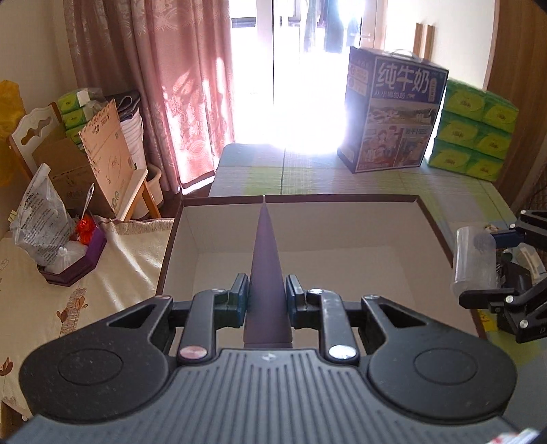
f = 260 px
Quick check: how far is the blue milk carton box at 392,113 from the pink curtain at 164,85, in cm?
125.5 cm
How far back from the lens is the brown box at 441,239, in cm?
27.8 cm
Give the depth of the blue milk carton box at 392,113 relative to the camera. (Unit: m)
0.462 m
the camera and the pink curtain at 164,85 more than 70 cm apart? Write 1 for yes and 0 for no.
1
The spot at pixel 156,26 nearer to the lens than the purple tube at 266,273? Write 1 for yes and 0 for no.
0
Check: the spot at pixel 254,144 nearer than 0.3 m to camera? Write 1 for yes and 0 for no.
0
